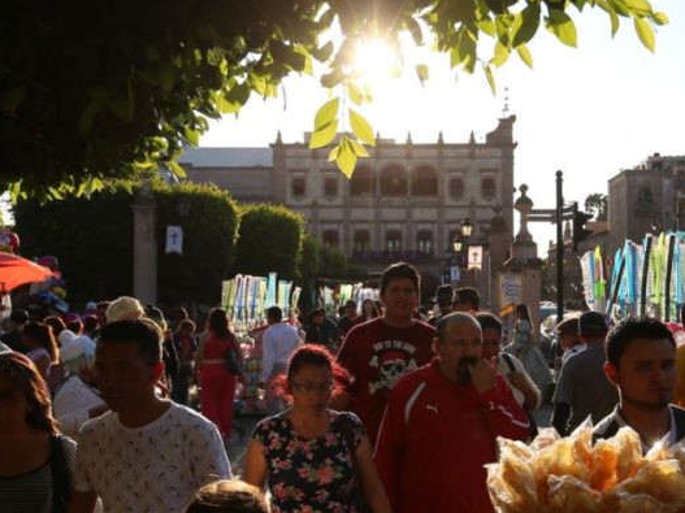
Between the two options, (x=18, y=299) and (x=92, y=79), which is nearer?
(x=92, y=79)

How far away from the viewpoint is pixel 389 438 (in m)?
5.02

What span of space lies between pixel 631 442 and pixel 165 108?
2.71 meters

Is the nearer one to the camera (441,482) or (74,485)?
(74,485)

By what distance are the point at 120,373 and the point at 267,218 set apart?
5528cm

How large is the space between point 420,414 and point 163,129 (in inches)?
70.3

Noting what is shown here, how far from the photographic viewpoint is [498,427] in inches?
195

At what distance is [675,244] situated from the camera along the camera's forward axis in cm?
1716

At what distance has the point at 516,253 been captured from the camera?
27.4m

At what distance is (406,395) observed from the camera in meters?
5.02

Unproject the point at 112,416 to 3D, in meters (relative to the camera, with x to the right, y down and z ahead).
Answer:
(-0.81, 0.57, 4.00)

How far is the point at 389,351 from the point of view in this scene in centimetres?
640

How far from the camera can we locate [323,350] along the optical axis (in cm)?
474

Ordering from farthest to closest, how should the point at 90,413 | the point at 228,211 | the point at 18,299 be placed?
the point at 228,211 → the point at 18,299 → the point at 90,413

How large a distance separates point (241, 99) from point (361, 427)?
60.8 inches

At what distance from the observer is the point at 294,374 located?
466cm

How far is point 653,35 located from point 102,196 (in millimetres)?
42281

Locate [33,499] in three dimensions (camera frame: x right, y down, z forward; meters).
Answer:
(-1.04, 0.82, 3.83)

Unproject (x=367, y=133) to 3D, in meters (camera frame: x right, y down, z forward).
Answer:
(0.07, -0.36, 3.23)

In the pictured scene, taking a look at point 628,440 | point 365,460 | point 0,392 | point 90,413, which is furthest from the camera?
point 90,413

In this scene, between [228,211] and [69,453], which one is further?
[228,211]

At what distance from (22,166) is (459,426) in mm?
2190

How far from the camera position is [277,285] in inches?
1516
